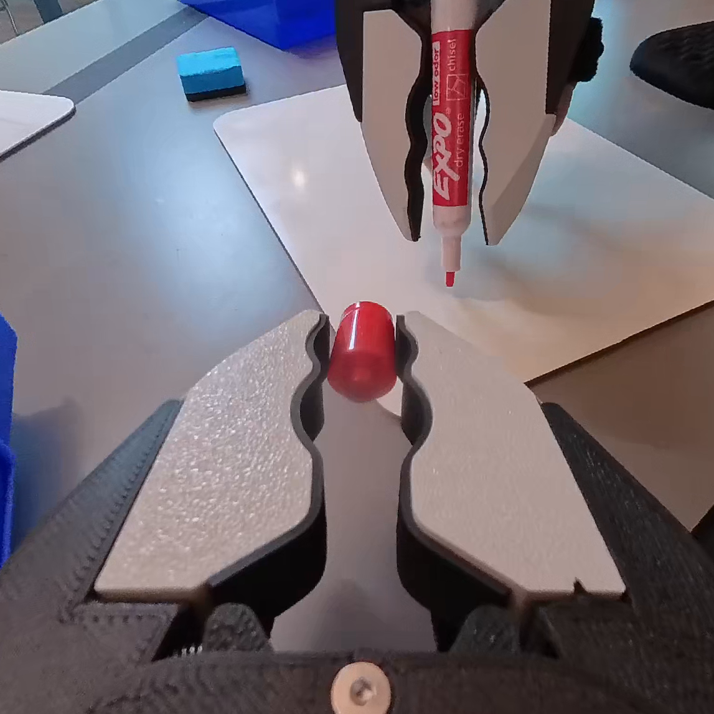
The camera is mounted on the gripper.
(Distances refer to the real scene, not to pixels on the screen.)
What's the as-the-crow-flies distance from point (187,131) to point (581,23)? approx. 11.8 in
What's the as-the-crow-flies distance from point (134,511) to point (500,126)? approx. 7.3 in
What's the as-the-crow-flies distance from point (252,140) to point (464,276)? approx. 8.1 in
Can you tell how far point (500,126) is from the camera? approx. 7.5 in
I want the one farther from the camera, point (464,276) or point (581,23). point (464,276)
